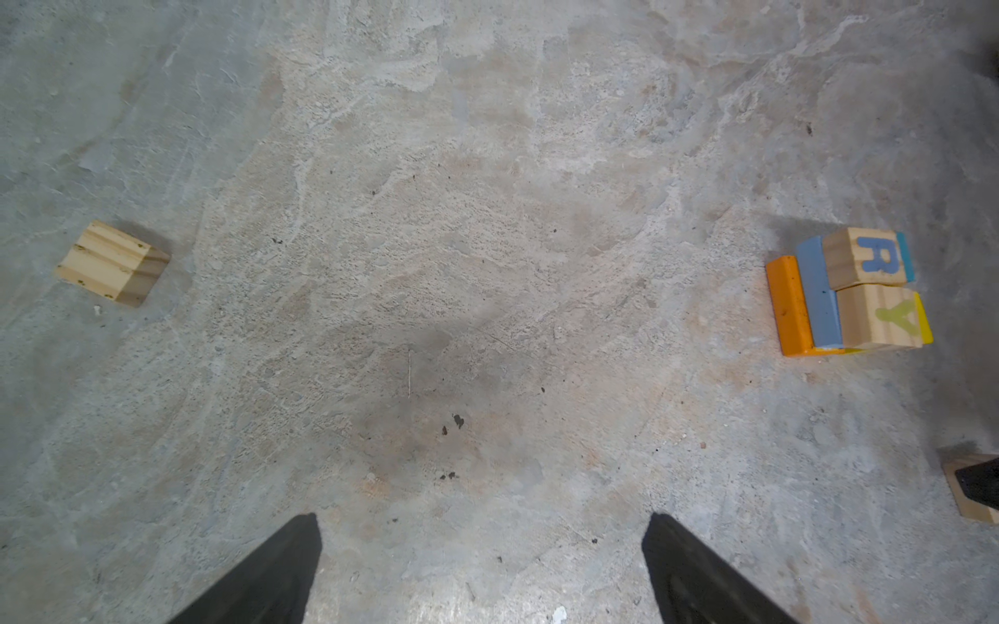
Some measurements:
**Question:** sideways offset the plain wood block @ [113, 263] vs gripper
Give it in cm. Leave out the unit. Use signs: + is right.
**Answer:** -18

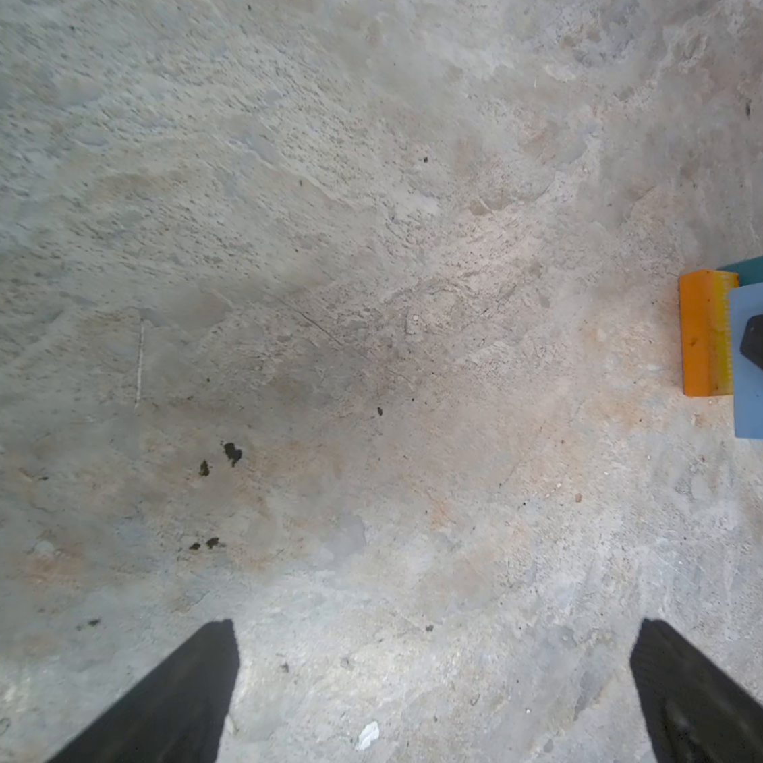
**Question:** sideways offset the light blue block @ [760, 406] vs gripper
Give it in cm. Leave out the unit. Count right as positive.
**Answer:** 14

